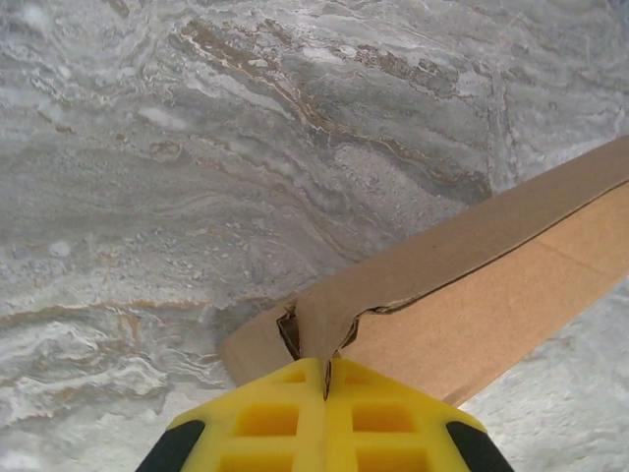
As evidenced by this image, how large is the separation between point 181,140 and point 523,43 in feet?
1.431

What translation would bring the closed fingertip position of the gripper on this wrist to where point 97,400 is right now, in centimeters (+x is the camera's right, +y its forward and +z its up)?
(-12.9, 12.7, -5.9)

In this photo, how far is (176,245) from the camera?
0.260m

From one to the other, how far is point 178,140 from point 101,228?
83mm

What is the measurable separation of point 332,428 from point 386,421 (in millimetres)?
15

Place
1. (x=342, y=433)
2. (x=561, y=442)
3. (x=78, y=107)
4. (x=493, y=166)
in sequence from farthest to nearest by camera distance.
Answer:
(x=493, y=166) > (x=561, y=442) > (x=78, y=107) > (x=342, y=433)

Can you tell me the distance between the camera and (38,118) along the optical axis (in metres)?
0.252

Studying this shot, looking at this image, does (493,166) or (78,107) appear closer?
(78,107)

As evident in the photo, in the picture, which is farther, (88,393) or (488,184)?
(488,184)

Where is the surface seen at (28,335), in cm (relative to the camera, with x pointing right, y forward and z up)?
(-16.5, 21.7, -5.7)

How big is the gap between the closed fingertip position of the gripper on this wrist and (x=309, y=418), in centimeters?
2.9

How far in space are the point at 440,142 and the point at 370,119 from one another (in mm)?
77

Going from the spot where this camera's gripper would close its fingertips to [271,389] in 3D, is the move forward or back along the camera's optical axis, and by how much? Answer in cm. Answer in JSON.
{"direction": "back", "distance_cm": 1.9}

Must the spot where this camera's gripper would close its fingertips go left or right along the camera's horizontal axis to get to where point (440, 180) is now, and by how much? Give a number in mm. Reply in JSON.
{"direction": "right", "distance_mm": 112}

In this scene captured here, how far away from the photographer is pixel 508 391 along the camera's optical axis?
1.047ft

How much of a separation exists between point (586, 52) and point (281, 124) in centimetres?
47.0

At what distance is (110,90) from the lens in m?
0.274

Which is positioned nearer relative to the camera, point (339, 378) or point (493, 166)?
point (339, 378)

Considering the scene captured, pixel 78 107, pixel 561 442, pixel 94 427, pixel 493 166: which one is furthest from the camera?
pixel 493 166

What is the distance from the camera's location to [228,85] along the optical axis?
1.015 ft

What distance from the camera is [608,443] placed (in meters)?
0.340

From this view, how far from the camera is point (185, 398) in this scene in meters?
0.236

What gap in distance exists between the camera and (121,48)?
286 millimetres

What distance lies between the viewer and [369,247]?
312mm

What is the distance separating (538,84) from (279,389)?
1.693 feet

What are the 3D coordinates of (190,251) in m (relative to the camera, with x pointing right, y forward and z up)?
(-0.088, 0.262, -0.010)

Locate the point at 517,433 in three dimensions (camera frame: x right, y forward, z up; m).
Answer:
(0.161, 0.310, -0.160)
